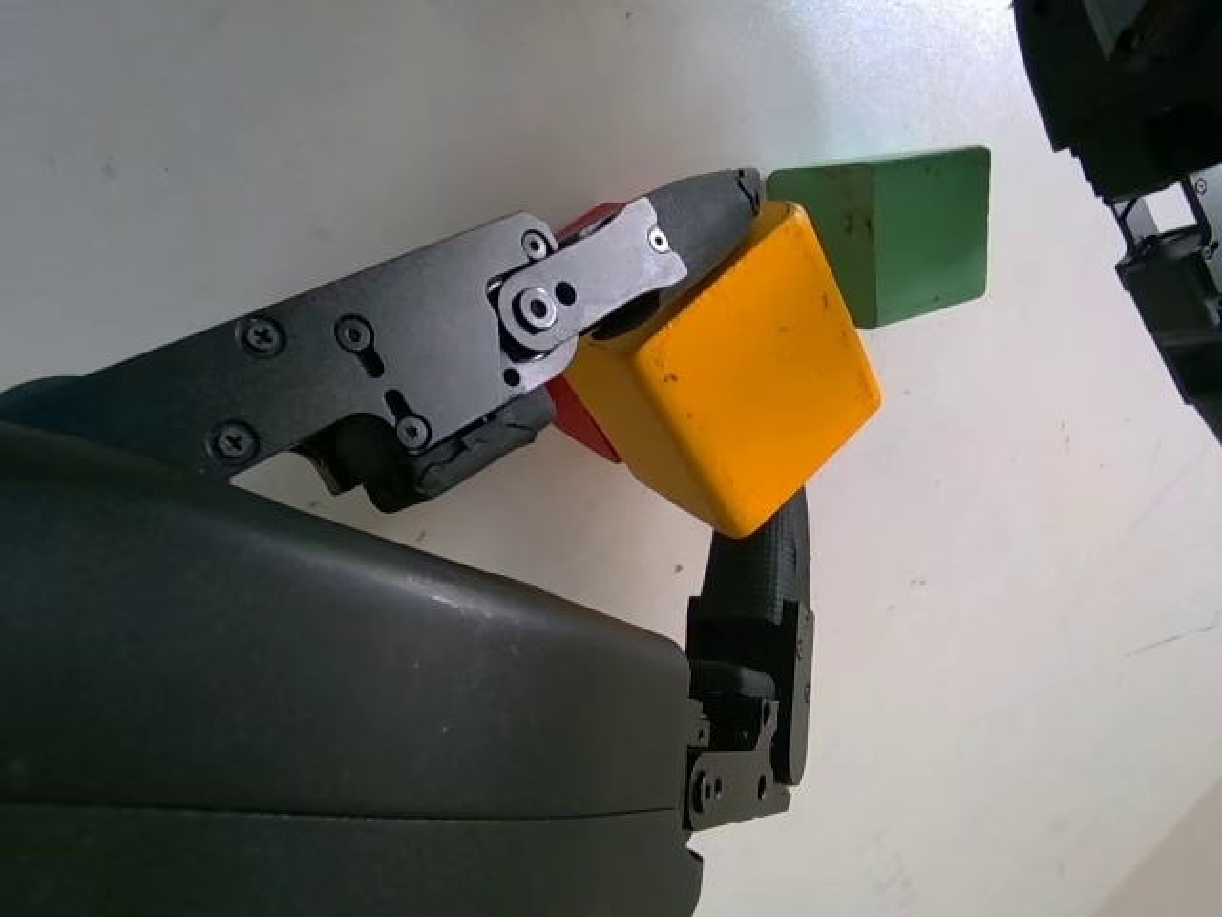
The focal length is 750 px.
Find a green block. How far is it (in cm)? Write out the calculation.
Position in the image: (902, 220)
Endpoints: (877, 158), (897, 320)
Span in the image = sqrt((897 - 877)^2 + (320 - 158)^2) = 163 px
Real span: about 4.5 cm
Depth = focal length * real span / span in the image = 750 * 4.5 / 163 = 20.7 cm
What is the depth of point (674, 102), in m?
0.217
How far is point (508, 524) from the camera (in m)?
0.234
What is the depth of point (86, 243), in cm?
15.9
